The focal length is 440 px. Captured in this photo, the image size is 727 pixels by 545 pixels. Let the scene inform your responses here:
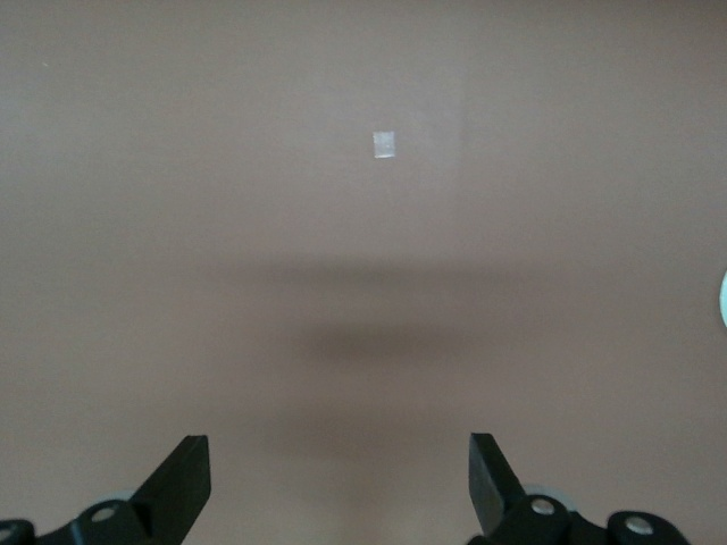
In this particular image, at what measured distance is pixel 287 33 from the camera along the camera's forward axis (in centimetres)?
51.3

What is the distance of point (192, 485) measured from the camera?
0.136m

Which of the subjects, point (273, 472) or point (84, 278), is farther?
point (273, 472)

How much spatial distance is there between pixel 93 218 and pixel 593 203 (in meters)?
0.634

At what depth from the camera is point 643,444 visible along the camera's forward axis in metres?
0.591

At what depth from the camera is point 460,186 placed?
1.764 ft

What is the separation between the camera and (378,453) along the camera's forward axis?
61.5 centimetres

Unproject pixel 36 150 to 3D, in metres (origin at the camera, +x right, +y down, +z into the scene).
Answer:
(-0.421, -0.162, 0.556)

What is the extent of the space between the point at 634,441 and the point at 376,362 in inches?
14.40

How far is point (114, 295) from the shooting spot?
0.590 metres

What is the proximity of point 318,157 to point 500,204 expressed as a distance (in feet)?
0.756

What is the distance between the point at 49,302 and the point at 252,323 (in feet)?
0.931

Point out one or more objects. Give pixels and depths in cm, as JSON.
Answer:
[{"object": "table", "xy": [339, 454], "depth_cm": 61.9}]

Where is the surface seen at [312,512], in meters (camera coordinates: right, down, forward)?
(-0.079, 0.345, 0.641)

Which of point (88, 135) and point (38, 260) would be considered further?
point (38, 260)

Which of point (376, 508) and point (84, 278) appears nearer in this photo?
point (84, 278)

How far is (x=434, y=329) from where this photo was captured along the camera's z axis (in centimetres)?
57.5

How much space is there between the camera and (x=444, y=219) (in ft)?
1.793
